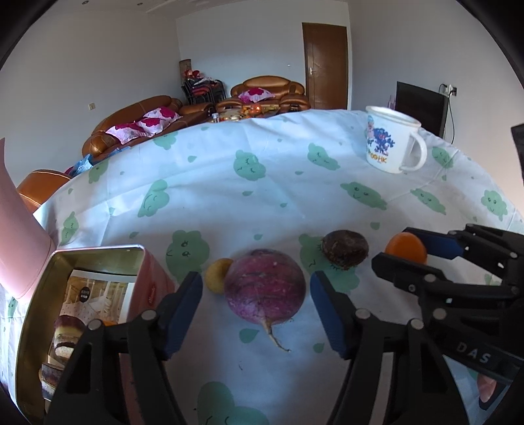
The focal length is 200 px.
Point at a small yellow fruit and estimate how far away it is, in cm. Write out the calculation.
Location: (216, 274)
Edges: (211, 291), (221, 258)
Size in pixels = √((221 - 211)² + (291 - 258)²) = 34 px
True size ≈ 2.6 cm
Distance from the camera = focal length × true size / size in pixels = 200 × 2.6 / 34 = 15.3 cm
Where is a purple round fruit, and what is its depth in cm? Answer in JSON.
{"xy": [265, 291], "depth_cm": 10.3}
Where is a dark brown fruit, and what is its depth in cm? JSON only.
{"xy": [345, 249], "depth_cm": 14.4}
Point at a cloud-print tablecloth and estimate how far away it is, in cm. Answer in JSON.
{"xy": [262, 183], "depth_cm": 26.1}
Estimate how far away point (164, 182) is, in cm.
26.8
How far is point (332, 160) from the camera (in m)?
0.305
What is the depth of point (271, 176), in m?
0.273
